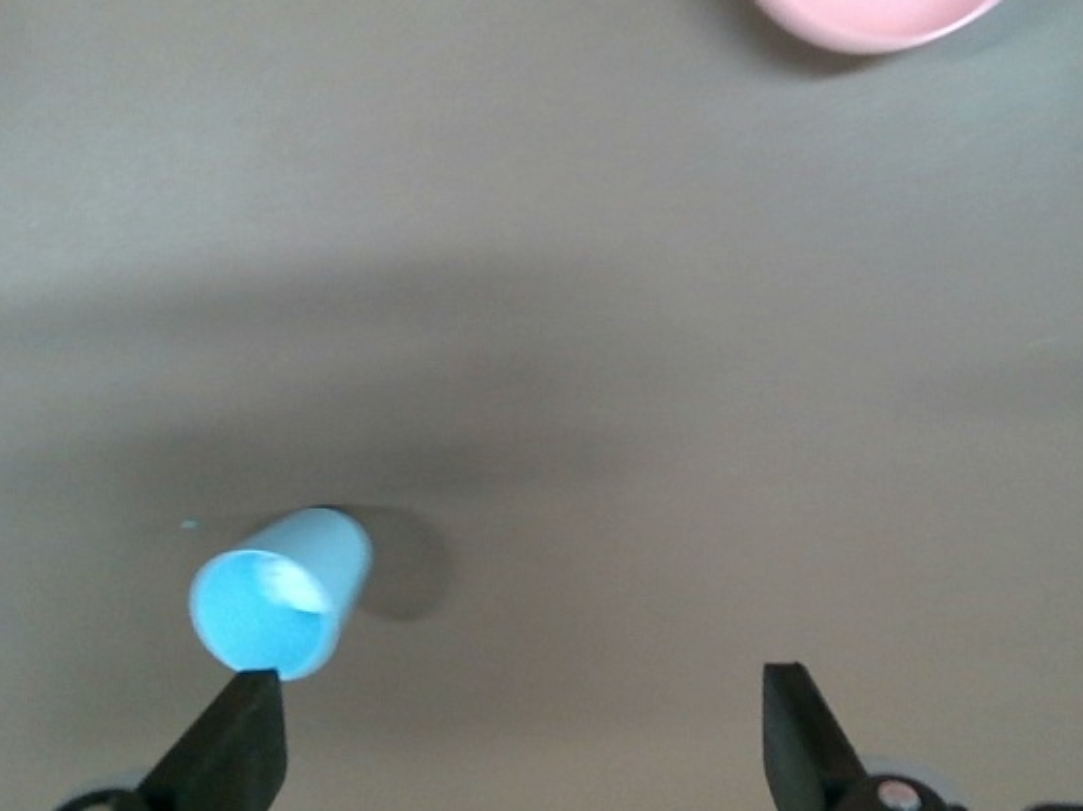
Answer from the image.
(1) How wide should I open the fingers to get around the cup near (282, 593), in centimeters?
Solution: 10.5 cm
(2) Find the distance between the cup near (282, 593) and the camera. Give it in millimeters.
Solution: 462 mm
